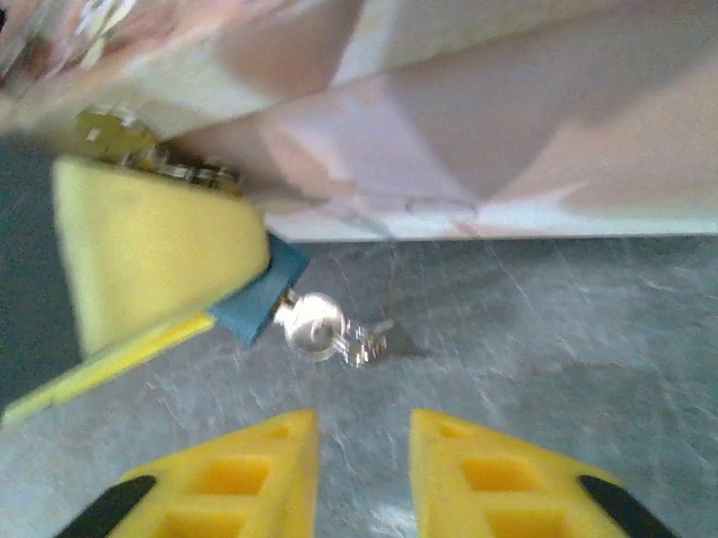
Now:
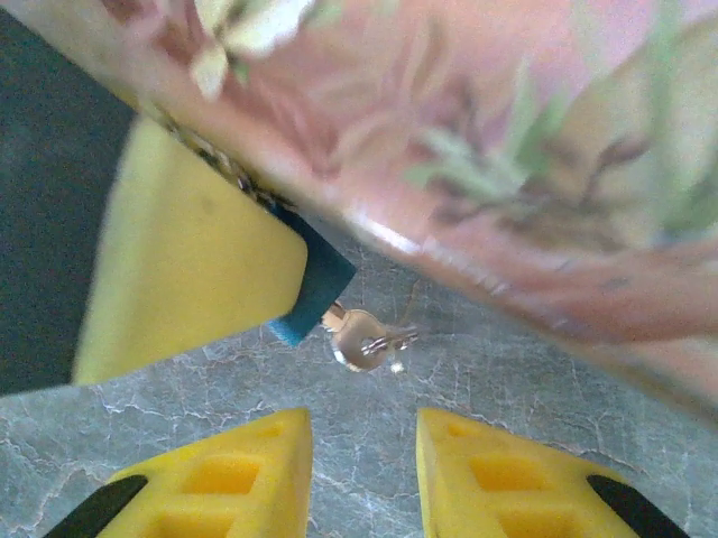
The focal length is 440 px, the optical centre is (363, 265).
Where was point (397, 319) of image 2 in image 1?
[385, 317]
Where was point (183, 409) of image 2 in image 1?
hidden
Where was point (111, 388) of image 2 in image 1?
hidden
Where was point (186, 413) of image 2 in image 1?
hidden
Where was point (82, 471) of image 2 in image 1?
hidden
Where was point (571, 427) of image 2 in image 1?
[544, 350]
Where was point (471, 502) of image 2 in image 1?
on the gripper
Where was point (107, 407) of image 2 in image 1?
hidden
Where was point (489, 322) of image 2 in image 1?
[452, 290]
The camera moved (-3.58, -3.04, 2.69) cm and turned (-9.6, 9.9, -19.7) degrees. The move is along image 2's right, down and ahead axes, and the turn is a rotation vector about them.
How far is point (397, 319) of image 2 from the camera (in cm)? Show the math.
Same point in image 1: (385, 317)
Lens distortion: small
Without the rotation = (385, 317) rotated by (9.6, -9.9, 19.7) degrees = (304, 236)
Parallax in x = 304 − 397 = -93 px
Pixels from centre = 304 − 363 = -59 px
Depth = (focal length × move right − pixels from centre × move ahead) / parallax = (440 × (-3.58) − (-59) × 2.69) / (-93) = (-1575.2 − (-158.71)) / (-93) = -1416.49 / (-93) = 15.2 cm
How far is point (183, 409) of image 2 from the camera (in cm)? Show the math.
Same point in image 1: hidden, so can't triangulate
Depth ≈ 18.3 cm
